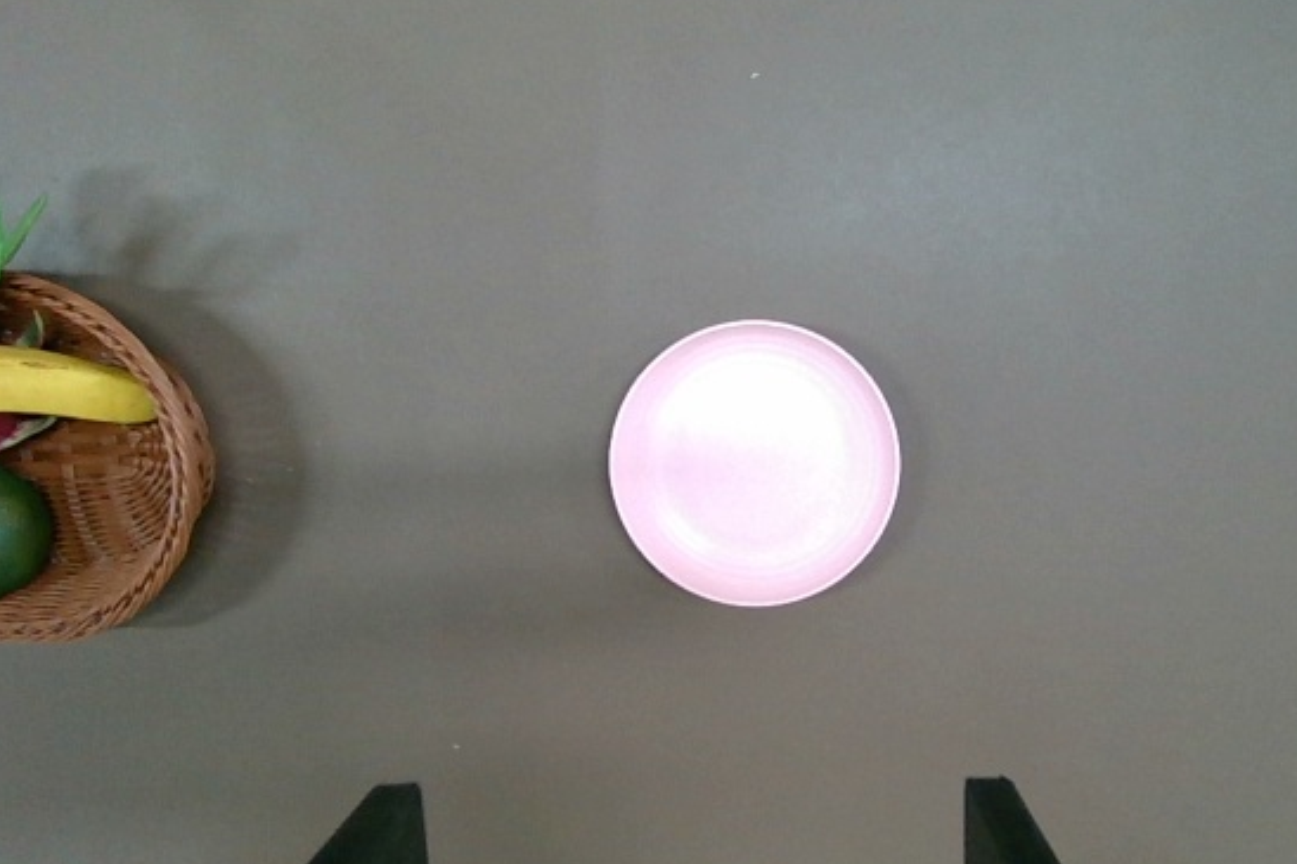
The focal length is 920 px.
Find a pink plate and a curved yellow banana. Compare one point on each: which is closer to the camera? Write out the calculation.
Pink plate: at (753, 453), depth ≈ 63.3 cm
Curved yellow banana: at (36, 382), depth ≈ 54.1 cm
Compare the depths: 54.1 < 63.3
Closer to the camera: curved yellow banana
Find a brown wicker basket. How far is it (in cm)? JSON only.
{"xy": [126, 488], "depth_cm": 63.5}
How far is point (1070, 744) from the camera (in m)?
0.674
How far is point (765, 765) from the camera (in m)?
0.680
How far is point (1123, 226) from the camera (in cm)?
61.0
